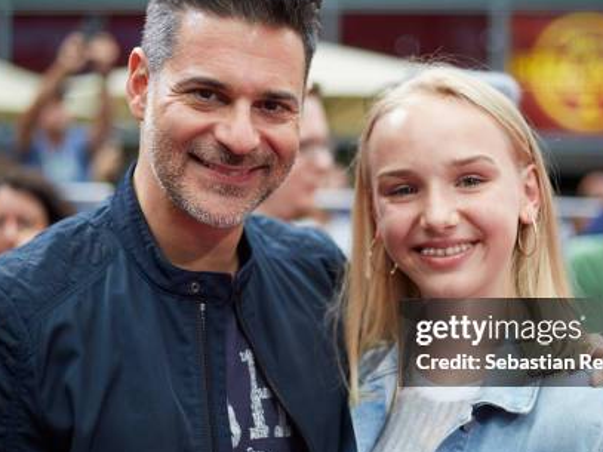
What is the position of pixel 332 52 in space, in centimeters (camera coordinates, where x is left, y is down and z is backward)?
(-24, -134, -799)

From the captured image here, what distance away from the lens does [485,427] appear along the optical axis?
1.68 m

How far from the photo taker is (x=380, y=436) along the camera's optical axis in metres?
1.79

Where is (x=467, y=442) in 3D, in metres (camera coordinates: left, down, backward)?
(-0.27, 0.36, -1.68)

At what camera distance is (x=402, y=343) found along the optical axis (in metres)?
1.81

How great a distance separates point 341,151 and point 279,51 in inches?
257

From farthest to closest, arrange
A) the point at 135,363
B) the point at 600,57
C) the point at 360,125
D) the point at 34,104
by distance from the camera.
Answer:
the point at 600,57 → the point at 34,104 → the point at 360,125 → the point at 135,363

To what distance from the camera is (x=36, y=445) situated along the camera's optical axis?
1571 millimetres

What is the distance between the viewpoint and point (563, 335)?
1667 millimetres

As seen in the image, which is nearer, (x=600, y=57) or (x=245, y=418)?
(x=245, y=418)

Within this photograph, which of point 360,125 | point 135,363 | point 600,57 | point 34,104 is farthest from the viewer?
point 600,57

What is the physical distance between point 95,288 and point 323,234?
676 mm

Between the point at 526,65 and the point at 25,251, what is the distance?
29.5ft

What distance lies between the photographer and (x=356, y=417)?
1812mm

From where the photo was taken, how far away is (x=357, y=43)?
10224mm

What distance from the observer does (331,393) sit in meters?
1.84

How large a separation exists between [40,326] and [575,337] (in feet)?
2.79

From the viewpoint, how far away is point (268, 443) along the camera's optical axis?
5.62 ft

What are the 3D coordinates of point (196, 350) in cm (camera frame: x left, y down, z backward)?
(17, 20, -169)

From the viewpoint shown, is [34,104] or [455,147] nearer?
[455,147]

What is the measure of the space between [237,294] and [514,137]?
555mm

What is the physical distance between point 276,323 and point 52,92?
385 centimetres

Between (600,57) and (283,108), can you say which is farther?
(600,57)
